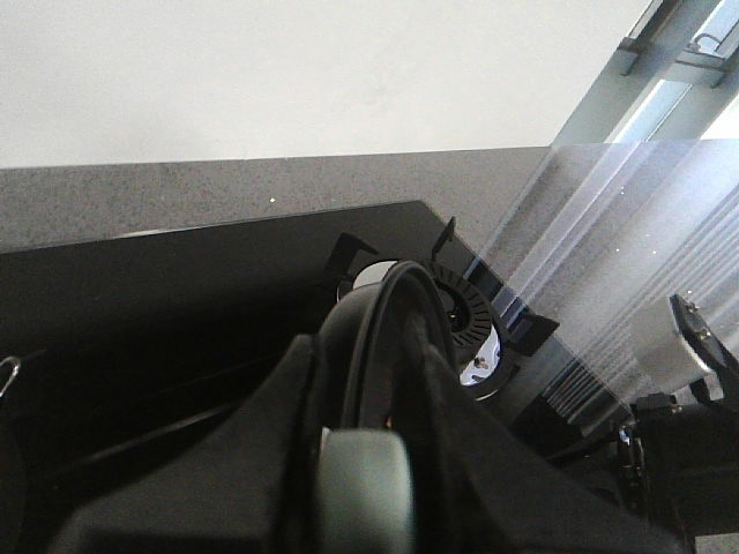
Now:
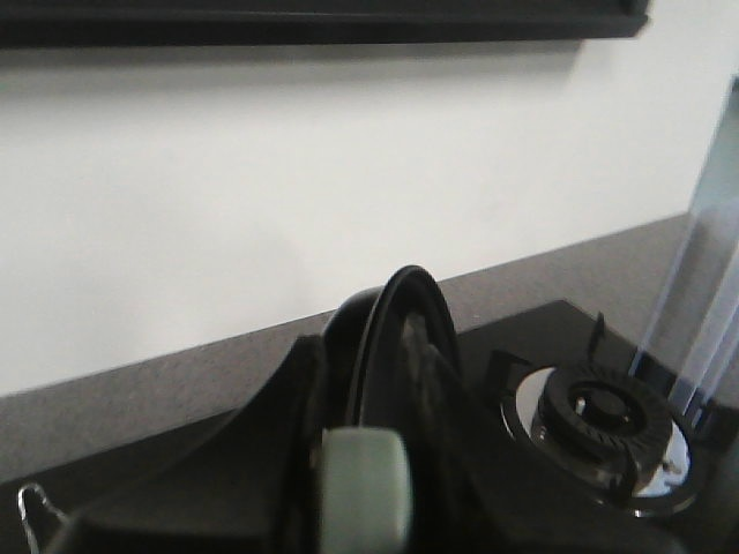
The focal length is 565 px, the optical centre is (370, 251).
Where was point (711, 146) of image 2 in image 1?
[585, 86]
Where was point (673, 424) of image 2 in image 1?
[492, 326]
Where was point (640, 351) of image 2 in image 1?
[477, 259]
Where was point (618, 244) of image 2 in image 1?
[482, 160]
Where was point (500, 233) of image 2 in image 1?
[376, 121]
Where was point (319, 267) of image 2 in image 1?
[169, 106]
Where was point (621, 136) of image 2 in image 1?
[512, 51]
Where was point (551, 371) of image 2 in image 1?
[395, 261]
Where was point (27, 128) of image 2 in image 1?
out of view
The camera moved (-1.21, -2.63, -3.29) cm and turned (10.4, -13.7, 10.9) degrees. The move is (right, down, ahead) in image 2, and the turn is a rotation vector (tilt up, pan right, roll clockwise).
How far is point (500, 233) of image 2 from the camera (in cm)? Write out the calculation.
Match in image 1: (376, 121)
Lens distortion: small
Corrected for the turn = (376, 121) rotated by (-10.4, 13.7, -10.9) degrees = (496, 212)
Parallax in y = 212 - 233 = -21 px
Pixels from centre = 212 - 251 = -39 px
Depth = (focal length · move down - pixels from centre · move ahead) / parallax = (565 · (-2.63) - (-39) · (-3.29)) / (-21) = (-1485.95 - 128.31) / (-21) = -1614.26 / (-21) = 76.9 cm
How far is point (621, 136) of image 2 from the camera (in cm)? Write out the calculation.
Match in image 1: (512, 51)
Lens distortion: small
Corrected for the turn = (512, 51) rotated by (-10.4, 13.7, -10.9) degrees = (622, 112)
Parallax in y = 112 - 136 = -24 px
Pixels from centre = 112 - 251 = -139 px
Depth = (focal length · move down - pixels from centre · move ahead) / parallax = (565 · (-2.63) - (-139) · (-3.29)) / (-24) = (-1485.95 - 457.31) / (-24) = -1943.26 / (-24) = 81.0 cm
